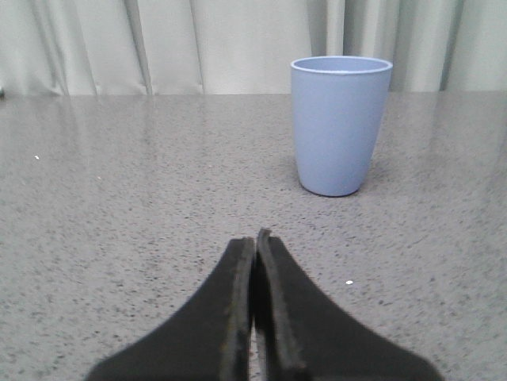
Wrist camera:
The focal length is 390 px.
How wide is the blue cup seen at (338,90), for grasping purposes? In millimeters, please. 66
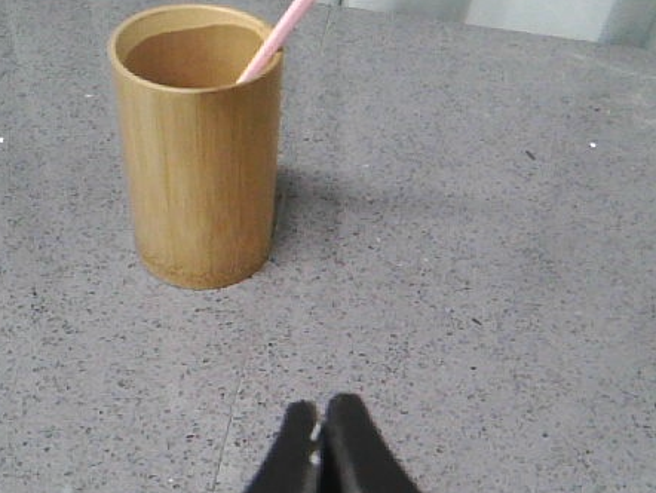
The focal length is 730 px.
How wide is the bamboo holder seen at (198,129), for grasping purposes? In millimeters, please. 76
